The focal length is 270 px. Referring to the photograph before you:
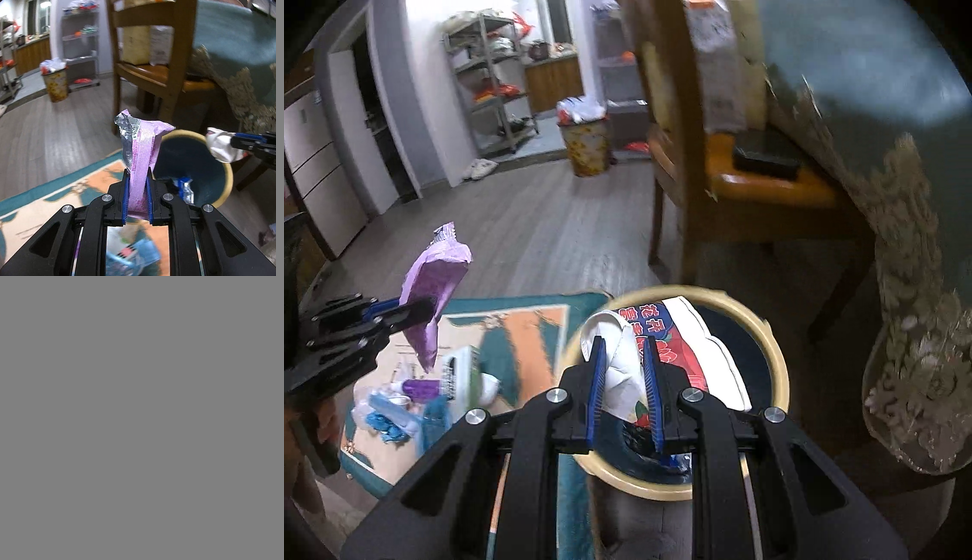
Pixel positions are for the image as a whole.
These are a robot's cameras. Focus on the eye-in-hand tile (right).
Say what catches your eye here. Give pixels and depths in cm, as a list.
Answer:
- crumpled white wrapper (624,366): 12.1 cm
- round bin (778,358): 25.8 cm

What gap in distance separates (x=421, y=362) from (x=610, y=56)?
4.562 ft

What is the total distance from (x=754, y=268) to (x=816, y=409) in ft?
1.426

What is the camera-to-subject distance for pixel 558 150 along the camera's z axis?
1617mm

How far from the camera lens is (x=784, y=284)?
2.138ft

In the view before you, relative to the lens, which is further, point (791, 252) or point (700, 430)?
point (791, 252)

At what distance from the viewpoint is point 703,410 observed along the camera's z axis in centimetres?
7.0

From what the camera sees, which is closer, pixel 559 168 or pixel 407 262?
pixel 407 262

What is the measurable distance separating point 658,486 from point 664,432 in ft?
0.638

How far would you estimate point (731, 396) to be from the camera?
0.124 meters

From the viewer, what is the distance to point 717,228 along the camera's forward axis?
28.4 cm

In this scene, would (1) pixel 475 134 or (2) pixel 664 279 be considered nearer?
(2) pixel 664 279

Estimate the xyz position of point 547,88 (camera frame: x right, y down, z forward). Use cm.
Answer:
(-92.7, -231.8, 243.9)

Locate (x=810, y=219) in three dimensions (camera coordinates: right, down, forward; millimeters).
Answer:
(217, -74, 250)

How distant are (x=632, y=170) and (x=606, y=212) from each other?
392 mm

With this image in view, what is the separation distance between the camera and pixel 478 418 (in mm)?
63

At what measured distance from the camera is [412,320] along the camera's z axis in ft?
0.480

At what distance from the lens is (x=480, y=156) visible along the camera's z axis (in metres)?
1.789
